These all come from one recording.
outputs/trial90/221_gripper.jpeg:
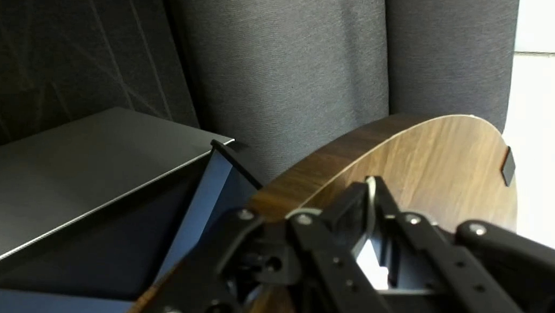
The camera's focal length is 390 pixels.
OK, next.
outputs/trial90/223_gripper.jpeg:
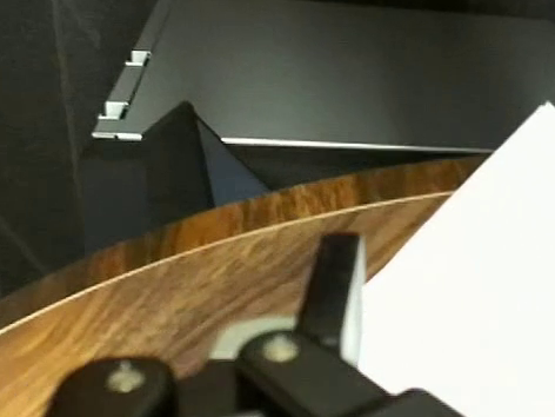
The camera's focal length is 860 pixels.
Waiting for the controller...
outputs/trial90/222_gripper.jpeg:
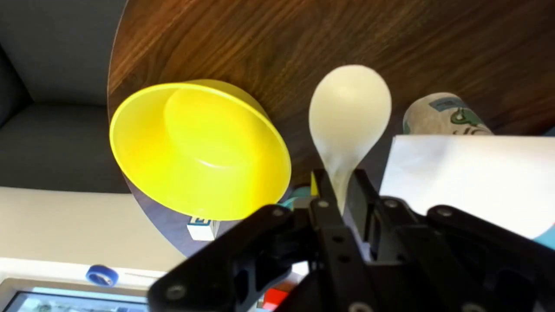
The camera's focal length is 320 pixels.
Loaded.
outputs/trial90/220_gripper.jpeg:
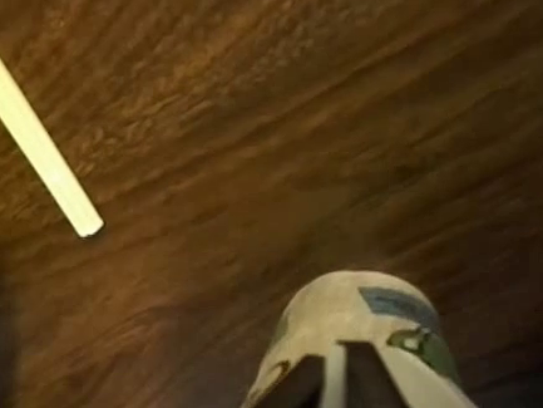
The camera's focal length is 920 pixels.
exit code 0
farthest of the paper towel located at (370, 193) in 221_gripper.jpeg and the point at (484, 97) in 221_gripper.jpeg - the point at (484, 97) in 221_gripper.jpeg
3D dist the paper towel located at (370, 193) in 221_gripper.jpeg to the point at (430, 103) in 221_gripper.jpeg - 130 cm
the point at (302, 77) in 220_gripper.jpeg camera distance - 31 cm
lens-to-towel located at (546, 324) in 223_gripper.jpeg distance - 30 cm
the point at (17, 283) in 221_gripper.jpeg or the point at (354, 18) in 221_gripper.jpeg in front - the point at (17, 283) in 221_gripper.jpeg
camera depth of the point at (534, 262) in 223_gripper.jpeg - 29 cm
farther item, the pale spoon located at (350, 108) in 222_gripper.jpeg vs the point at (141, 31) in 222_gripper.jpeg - the point at (141, 31) in 222_gripper.jpeg
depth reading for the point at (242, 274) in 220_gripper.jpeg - 34 cm
